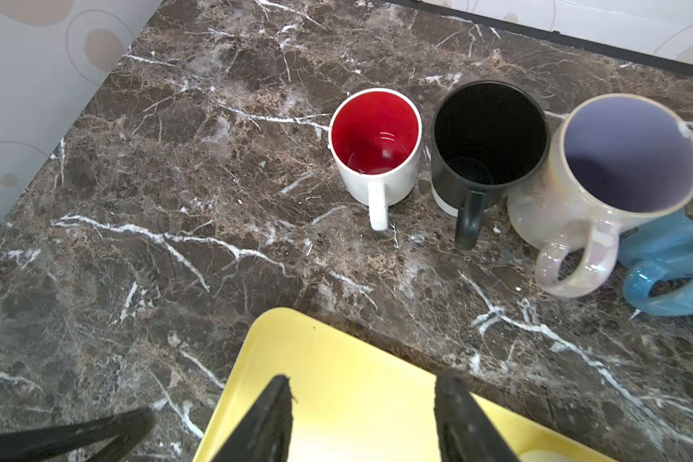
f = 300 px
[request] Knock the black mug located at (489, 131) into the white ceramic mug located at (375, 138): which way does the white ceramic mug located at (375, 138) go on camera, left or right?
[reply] Left.
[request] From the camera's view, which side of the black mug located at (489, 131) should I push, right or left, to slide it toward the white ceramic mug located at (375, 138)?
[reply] Right.
